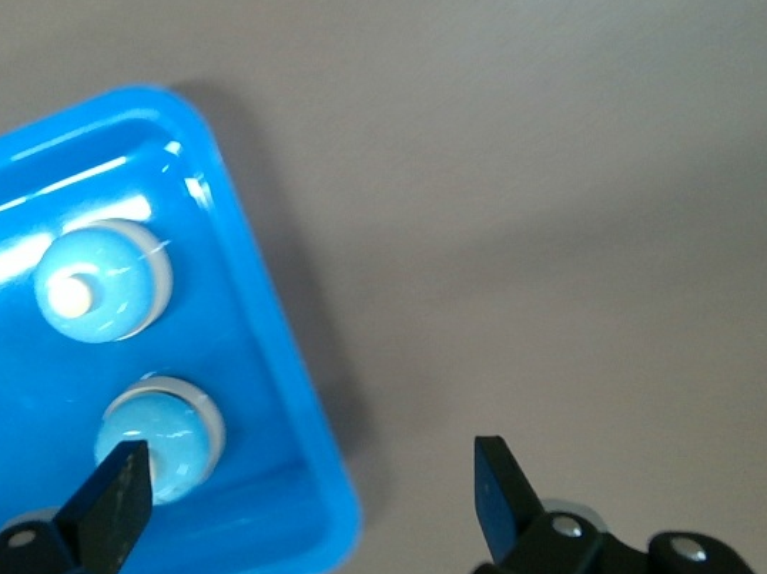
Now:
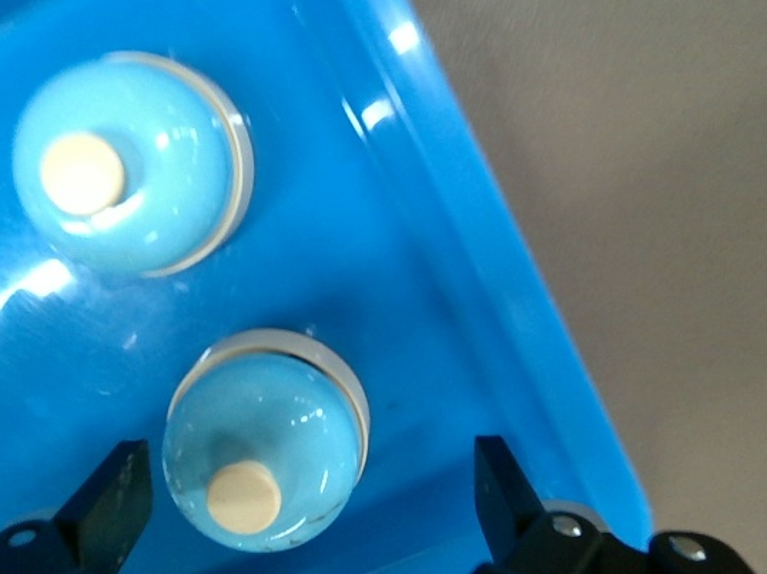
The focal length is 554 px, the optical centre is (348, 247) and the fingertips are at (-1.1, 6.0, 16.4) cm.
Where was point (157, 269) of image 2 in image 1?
[109, 341]
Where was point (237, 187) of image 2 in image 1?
[159, 296]
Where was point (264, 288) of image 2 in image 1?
[171, 351]
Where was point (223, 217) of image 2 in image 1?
[148, 313]
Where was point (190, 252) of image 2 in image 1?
[129, 332]
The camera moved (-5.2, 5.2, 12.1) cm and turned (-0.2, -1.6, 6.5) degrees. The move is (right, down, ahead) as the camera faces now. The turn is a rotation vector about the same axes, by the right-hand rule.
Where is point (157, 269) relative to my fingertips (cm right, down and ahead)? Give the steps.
Match in image 1: (109, 341)
Lens distortion: small
With the camera's turn undone = (109, 341) rotated by (0.2, 1.6, -6.5) degrees = (139, 363)
Parallax in y = 363 - 269 = 94 px
Pixels from centre = 363 - 247 = 116 px
Depth = (focal length * move down - pixels from centre * move ahead) / parallax = (554 * 5.2 - 116 * 12.1) / 94 = (2880.8 - 1403.6) / 94 = 1477.2 / 94 = 15.7 cm
Right of the camera = (x - centre x) * depth / focal length = (157 - 348) * 15.7 / 554 = -5.4 cm
Down from the camera = (y - centre y) * depth / focal length = (269 - 247) * 15.7 / 554 = 0.6 cm
Offset = (right, down, depth) - fingertips = (-5.4, 0.6, 15.7) - (-1.1, 6.0, 16.4) = (-4.3, -5.4, -0.7) cm
If I closed now, would that point be between the fingertips? no
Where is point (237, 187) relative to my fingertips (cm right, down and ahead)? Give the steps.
Match in image 1: (159, 296)
Lens distortion: small
With the camera's turn undone = (159, 296) rotated by (0.2, 1.6, -6.5) degrees = (183, 314)
Parallax in y = 314 - 187 = 127 px
Pixels from centre = 314 - 247 = 67 px
Depth = (focal length * move down - pixels from centre * move ahead) / parallax = (554 * 5.2 - 67 * 12.1) / 127 = (2880.8 - 810.7) / 127 = 2070.1 / 127 = 16.3 cm
Right of the camera = (x - centre x) * depth / focal length = (237 - 348) * 16.3 / 554 = -3.3 cm
Down from the camera = (y - centre y) * depth / focal length = (187 - 247) * 16.3 / 554 = -1.8 cm
Offset = (right, down, depth) - fingertips = (-3.3, -1.8, 16.3) - (-1.1, 6.0, 16.4) = (-2.2, -7.8, -0.1) cm
If I closed now, would that point be between the fingertips? no
